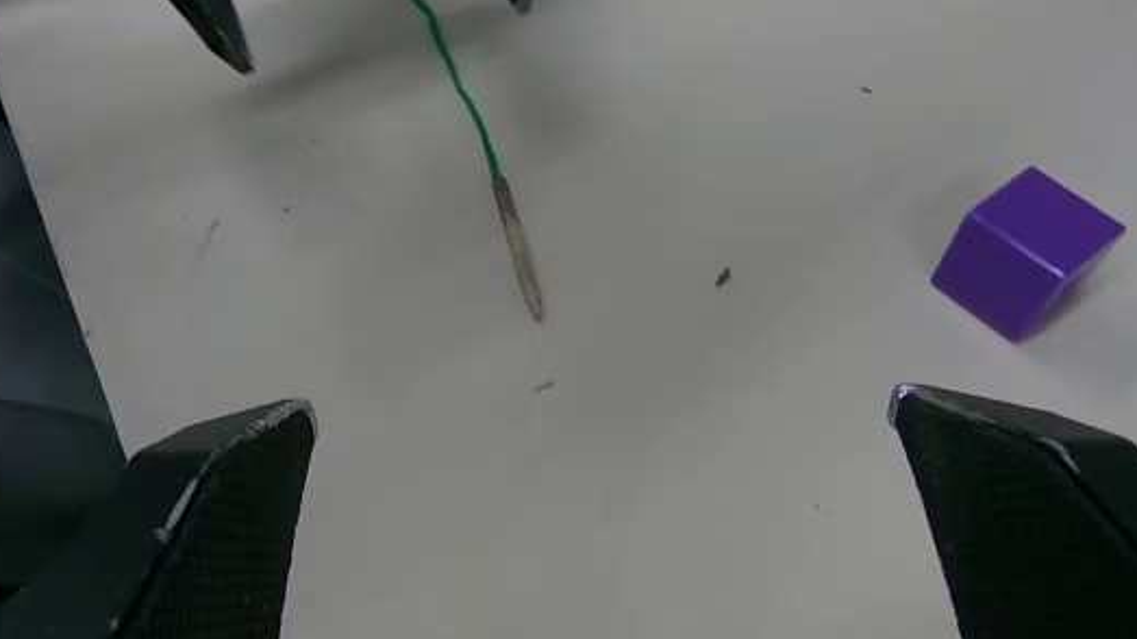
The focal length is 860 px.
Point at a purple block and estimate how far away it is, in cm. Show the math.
Position in the image: (1033, 235)
Opposite edges: (976, 208), (1067, 289)
Span in the image = sqrt((1067 - 976)^2 + (289 - 208)^2) = 122 px
Actual span ≈ 3.1 cm
Distance = focal length * actual span / span in the image = 860 * 3.1 / 122 = 21.9 cm
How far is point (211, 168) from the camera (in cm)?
28.9
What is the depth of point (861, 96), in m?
0.304
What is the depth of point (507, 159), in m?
0.286
